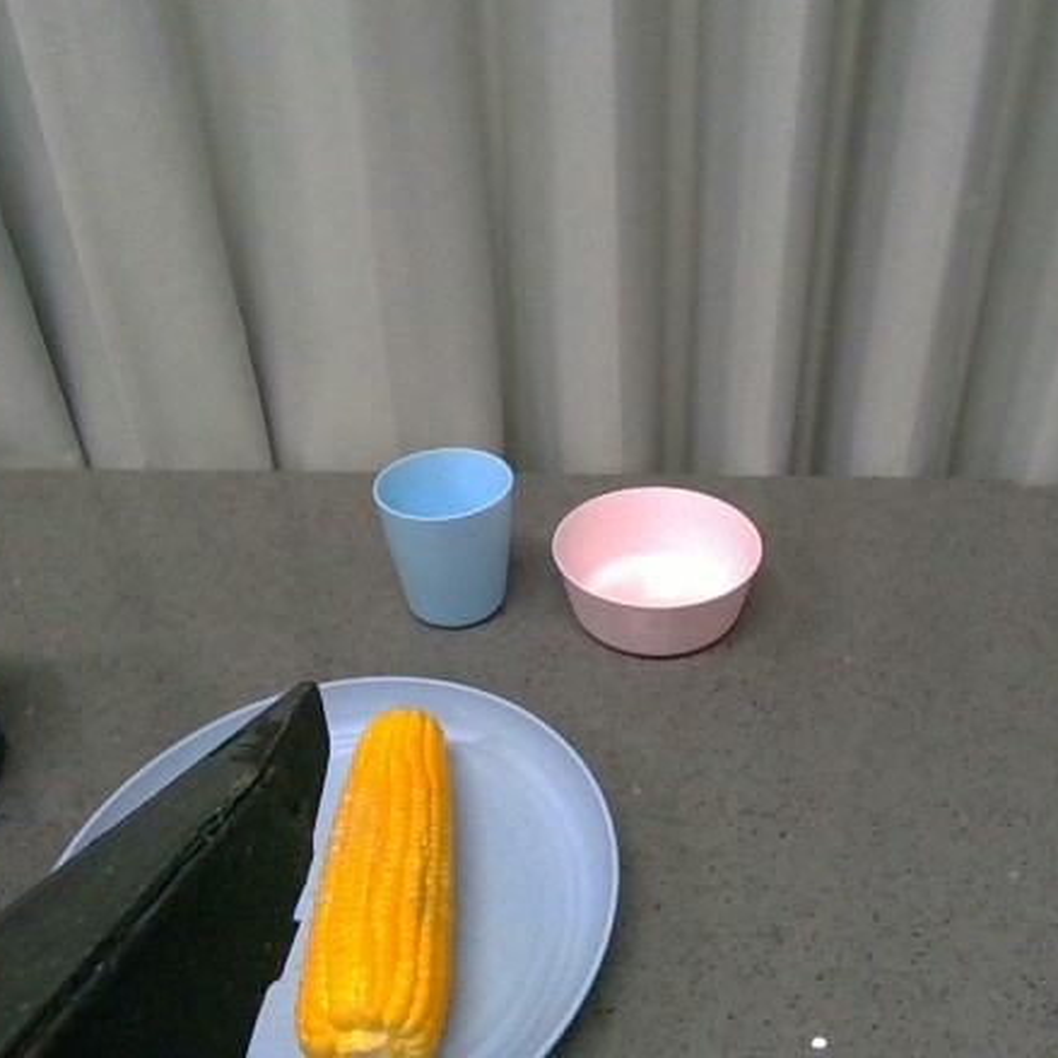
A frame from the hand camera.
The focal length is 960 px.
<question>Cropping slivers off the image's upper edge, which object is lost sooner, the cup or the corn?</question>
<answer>the cup</answer>
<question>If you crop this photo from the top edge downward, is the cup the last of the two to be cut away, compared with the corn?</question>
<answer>no</answer>
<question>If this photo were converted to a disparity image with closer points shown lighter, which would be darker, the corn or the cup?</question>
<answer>the cup</answer>
